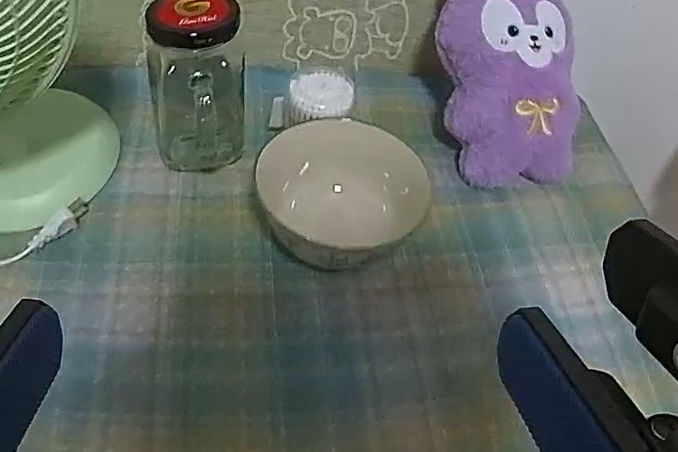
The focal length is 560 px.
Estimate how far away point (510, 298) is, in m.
0.393
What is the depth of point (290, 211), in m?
0.405
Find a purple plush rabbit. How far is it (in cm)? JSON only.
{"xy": [513, 83], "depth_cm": 44.3}
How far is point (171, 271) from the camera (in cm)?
40.2
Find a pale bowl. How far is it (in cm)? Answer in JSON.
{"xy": [343, 193], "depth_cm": 42.8}
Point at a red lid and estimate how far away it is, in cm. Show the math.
Pixel: (194, 18)
Endpoints: (145, 18), (240, 18)
Apparent size = 240 - 145 = 95 px
Real size: about 7.0 cm
Depth = focal length * real size / apparent size = 560 * 7.0 / 95 = 41.3 cm
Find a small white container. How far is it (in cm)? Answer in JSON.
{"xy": [320, 97], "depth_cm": 44.8}
